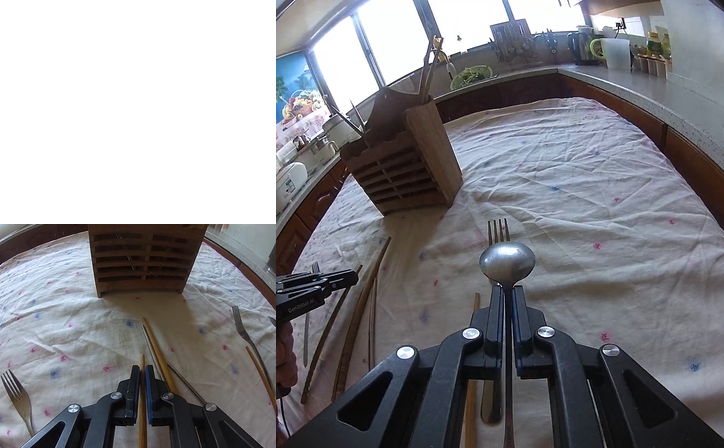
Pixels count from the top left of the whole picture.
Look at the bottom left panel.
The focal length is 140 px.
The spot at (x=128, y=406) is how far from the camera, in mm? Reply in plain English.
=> Along the camera's viewing axis, the spot at (x=128, y=406) is 67mm out.
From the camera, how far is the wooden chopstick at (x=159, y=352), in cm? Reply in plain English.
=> Relative to the camera, the wooden chopstick at (x=159, y=352) sits at a depth of 15.1cm.
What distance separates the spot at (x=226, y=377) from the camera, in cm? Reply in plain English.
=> Seen from the camera, the spot at (x=226, y=377) lies at a depth of 14.4cm.
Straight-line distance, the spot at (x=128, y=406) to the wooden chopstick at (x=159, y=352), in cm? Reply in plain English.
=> The segment joining the spot at (x=128, y=406) and the wooden chopstick at (x=159, y=352) has a length of 9.1cm.
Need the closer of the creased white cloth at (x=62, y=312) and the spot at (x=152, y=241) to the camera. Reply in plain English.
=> Of the creased white cloth at (x=62, y=312) and the spot at (x=152, y=241), nearest the camera position is the spot at (x=152, y=241).
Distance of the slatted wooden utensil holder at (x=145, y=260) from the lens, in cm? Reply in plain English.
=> From where the picture was taken, the slatted wooden utensil holder at (x=145, y=260) is about 16.2cm away.
